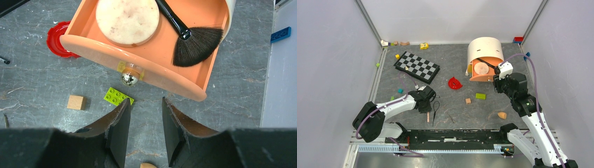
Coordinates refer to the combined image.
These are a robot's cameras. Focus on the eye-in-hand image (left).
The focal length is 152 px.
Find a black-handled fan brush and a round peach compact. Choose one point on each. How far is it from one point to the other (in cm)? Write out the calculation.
Black-handled fan brush: at (196, 46), depth: about 21.2 cm
Round peach compact: at (127, 19), depth: about 20.9 cm
Gap in the image plane: about 10.3 cm
Depth gap = 21.2 - 20.9 = 0.3 cm
Distance = sqrt(gap in the image plane^2 + depth gap^2) = sqrt(10.3^2 + 0.3^2) = 10.3 cm
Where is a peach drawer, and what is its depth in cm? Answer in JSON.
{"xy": [140, 67], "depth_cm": 14.9}
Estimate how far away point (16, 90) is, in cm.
34.6
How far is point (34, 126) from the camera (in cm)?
33.5
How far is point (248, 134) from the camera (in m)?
0.033
